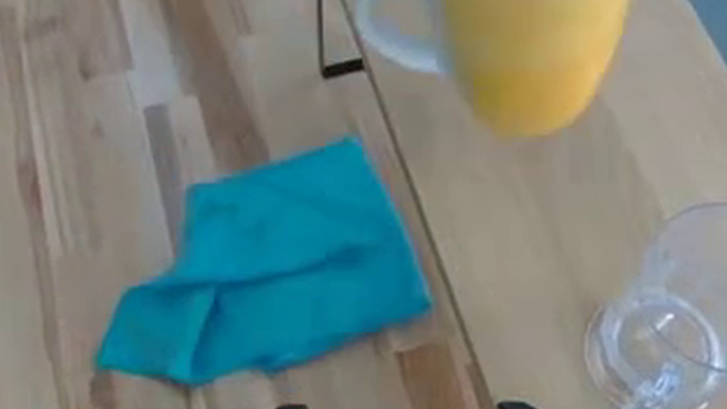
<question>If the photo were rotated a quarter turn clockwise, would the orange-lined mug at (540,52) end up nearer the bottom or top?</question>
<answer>bottom</answer>
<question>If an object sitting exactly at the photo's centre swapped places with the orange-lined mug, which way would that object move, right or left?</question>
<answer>right</answer>
